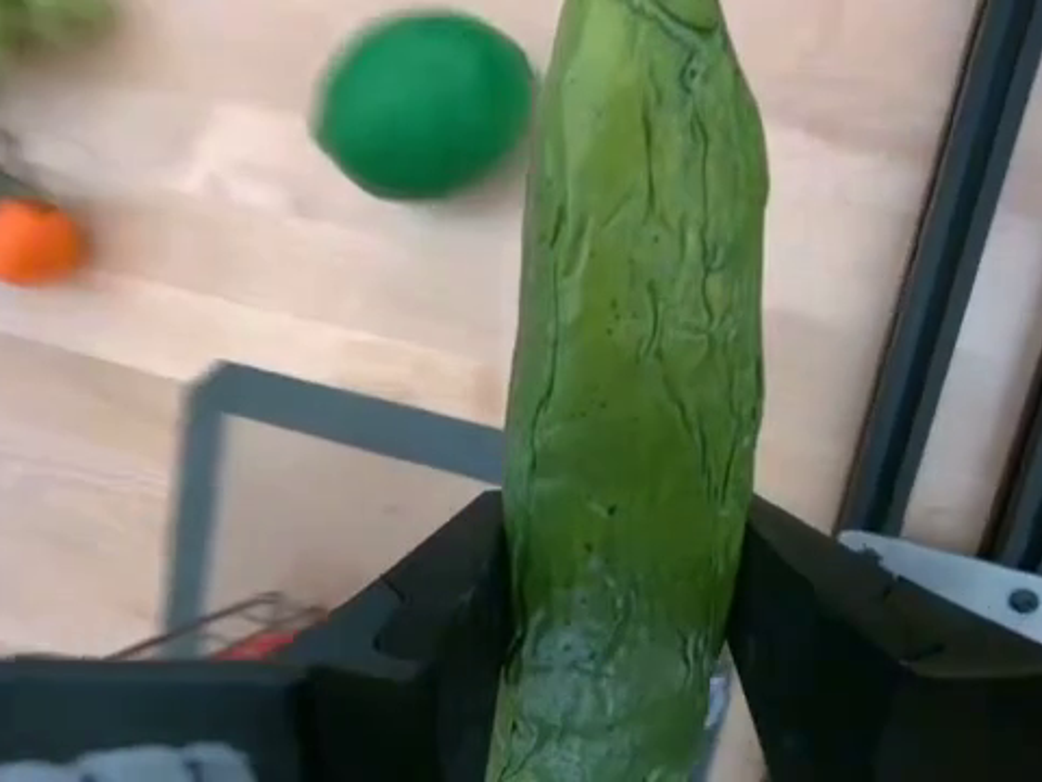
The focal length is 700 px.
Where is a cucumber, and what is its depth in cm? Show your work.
Pixel: (634, 372)
Edges: (510, 385), (763, 399)
Apparent size = √((763 - 510)² + (399 - 385)²) = 253 px
True size ≈ 3.1 cm
Distance = focal length × true size / apparent size = 700 × 3.1 / 253 = 8.6 cm
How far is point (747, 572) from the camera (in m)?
0.09
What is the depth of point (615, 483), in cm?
8.5
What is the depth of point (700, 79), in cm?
7.4
